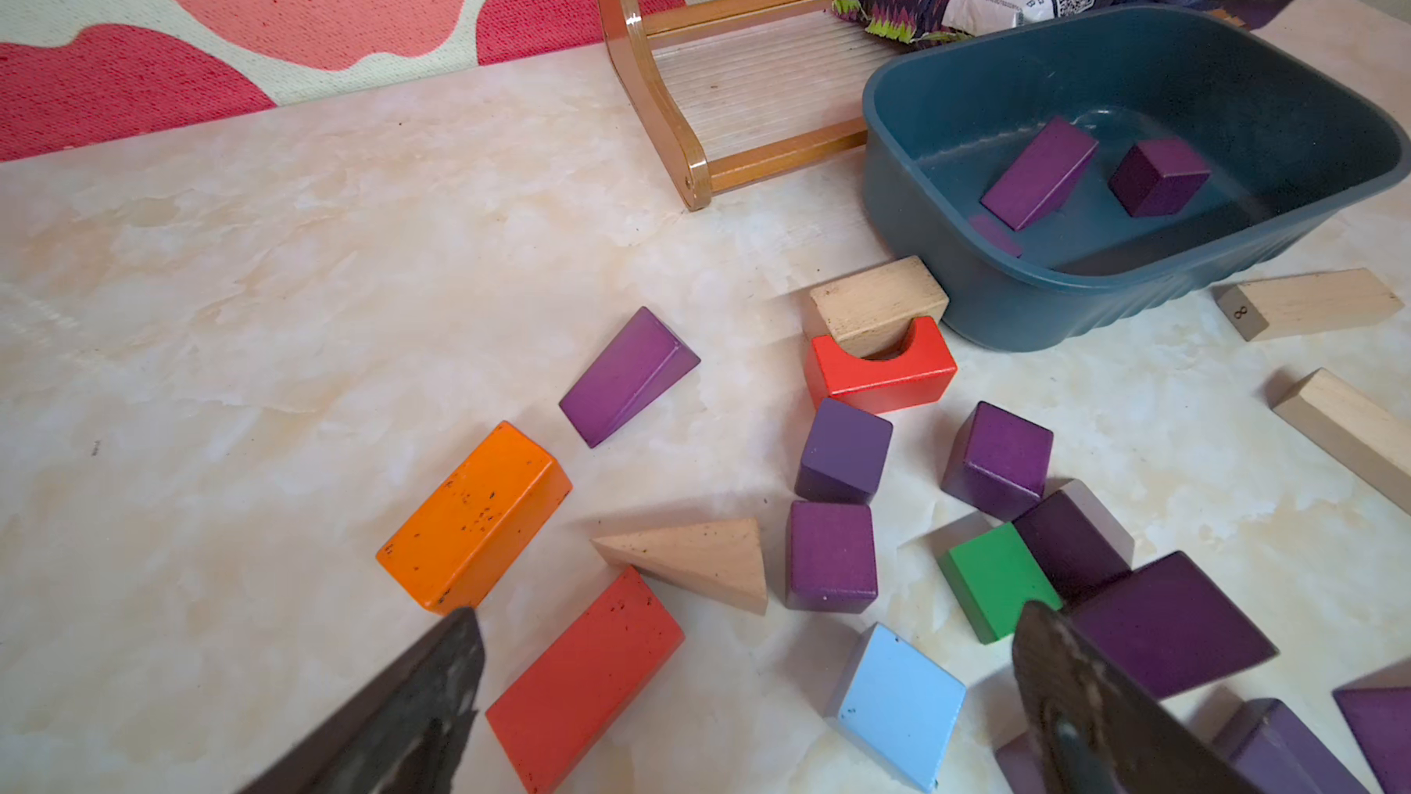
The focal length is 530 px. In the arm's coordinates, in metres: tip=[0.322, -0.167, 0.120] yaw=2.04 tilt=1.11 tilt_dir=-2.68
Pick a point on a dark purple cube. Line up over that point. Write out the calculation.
Dark purple cube: pixel (846, 446)
Where the gripper would land: (740, 684)
Gap right in the picture ≈ 0.041 m
Gap up in the picture ≈ 0.070 m
Picture right, in the arm's axes = (cos(yaw), sin(yaw)) = (cos(2.04), sin(2.04)) = (-0.452, 0.892)
Picture up, in the arm's axes = (-sin(yaw), cos(yaw)) = (-0.892, -0.452)
Move = gap right × picture right + gap up × picture up = 0.041 × (-0.452, 0.892) + 0.070 × (-0.892, -0.452) = (-0.081, 0.005) m
New position = tip + move = (0.322, -0.167) + (-0.081, 0.005) = (0.241, -0.162) m
Distance to move = √((-0.081)² + 0.005²) = 0.081 m
Lined up before the move (within 0.02 m)? 0.081 ≥ 0.02, so no
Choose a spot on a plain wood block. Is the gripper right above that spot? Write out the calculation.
Plain wood block: pixel (706, 557)
Where the gripper would land: (740, 684)
Gap right in the picture ≈ -0.011 m
Gap up in the picture ≈ 0.033 m
Picture right, in the arm's axes = (cos(yaw), sin(yaw)) = (cos(2.04), sin(2.04)) = (-0.452, 0.892)
Picture up, in the arm's axes = (-sin(yaw), cos(yaw)) = (-0.892, -0.452)
Move = gap right × picture right + gap up × picture up = -0.011 × (-0.452, 0.892) + 0.033 × (-0.892, -0.452) = (-0.024, -0.025) m
New position = tip + move = (0.322, -0.167) + (-0.024, -0.025) = (0.298, -0.192) m
Distance to move = √((-0.024)² + (-0.025)²) = 0.035 m
Lined up (within 0.02 m)? 0.035 ≥ 0.02, so no
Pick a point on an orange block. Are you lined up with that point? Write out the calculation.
Orange block: pixel (466, 533)
Where the gripper would land: (740, 684)
Gap right in the picture ≈ -0.096 m
Gap up in the picture ≈ 0.041 m
Picture right, in the arm's axes = (cos(yaw), sin(yaw)) = (cos(2.04), sin(2.04)) = (-0.452, 0.892)
Picture up, in the arm's axes = (-sin(yaw), cos(yaw)) = (-0.892, -0.452)
Move = gap right × picture right + gap up × picture up = -0.096 × (-0.452, 0.892) + 0.041 × (-0.892, -0.452) = (0.007, -0.104) m
New position = tip + move = (0.322, -0.167) + (0.007, -0.104) = (0.329, -0.271) m
Distance to move = √(0.007² + (-0.104)²) = 0.104 m
Lined up (within 0.02 m)? 0.104 ≥ 0.02, so no
